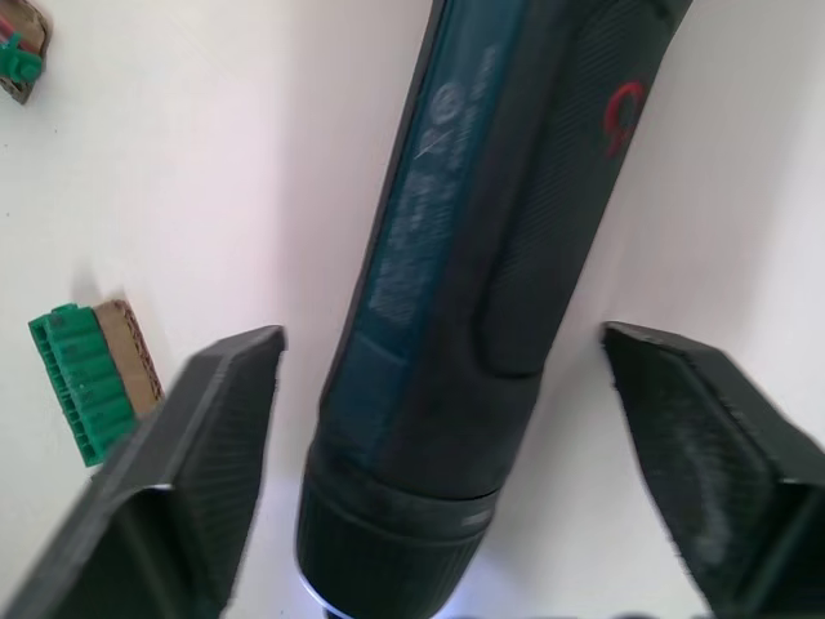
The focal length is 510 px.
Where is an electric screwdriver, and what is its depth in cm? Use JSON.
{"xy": [531, 89], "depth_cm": 7.1}
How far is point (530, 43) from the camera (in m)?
0.070
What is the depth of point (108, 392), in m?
0.166
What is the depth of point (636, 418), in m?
0.089
